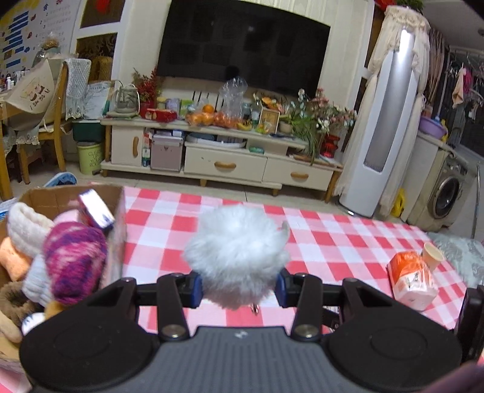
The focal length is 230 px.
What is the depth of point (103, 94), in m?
1.206
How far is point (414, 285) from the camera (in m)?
0.300
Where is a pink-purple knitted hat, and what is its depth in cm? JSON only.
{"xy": [76, 257], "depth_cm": 13.9}
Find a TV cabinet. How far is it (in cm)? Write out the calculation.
Location: (224, 163)
Edge pixels: (217, 181), (223, 128)
Apparent span = √((223 - 217)² + (181 - 128)²) = 53 px
Actual span ≈ 33.1 cm
Distance = focal length × actual span / apparent span = 230 × 33.1 / 53 = 143.6 cm
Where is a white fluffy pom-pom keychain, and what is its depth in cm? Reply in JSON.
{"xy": [236, 257], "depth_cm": 11.4}
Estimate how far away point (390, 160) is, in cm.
124.7
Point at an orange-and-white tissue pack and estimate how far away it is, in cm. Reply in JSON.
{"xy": [413, 281], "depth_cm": 30.8}
